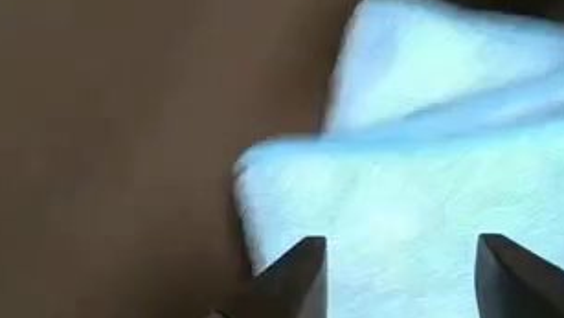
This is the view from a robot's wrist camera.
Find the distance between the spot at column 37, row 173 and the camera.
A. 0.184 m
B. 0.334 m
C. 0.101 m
A
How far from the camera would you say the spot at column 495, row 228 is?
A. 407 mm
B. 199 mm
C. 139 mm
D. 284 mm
B
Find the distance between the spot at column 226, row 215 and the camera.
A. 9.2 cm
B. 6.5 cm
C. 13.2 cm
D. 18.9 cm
D
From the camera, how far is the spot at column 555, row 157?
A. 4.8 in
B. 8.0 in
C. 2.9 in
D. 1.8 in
B
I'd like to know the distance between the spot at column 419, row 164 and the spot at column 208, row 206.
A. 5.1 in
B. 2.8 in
B
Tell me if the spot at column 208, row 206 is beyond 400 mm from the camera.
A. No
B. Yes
A
